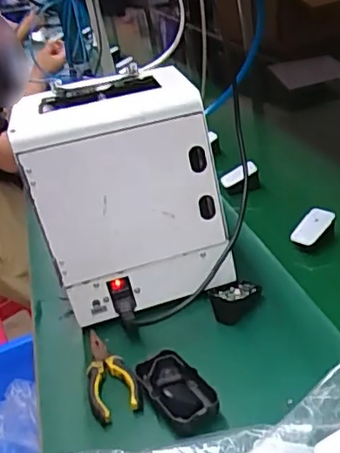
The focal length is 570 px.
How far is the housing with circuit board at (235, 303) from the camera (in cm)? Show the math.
Edge pixels: (212, 308), (262, 291)
Real size ≈ 6.7 cm
Apparent size = √((262 - 212)² + (308 - 291)²) = 53 px
Depth = focal length × real size / apparent size = 570 × 6.7 / 53 = 72.1 cm
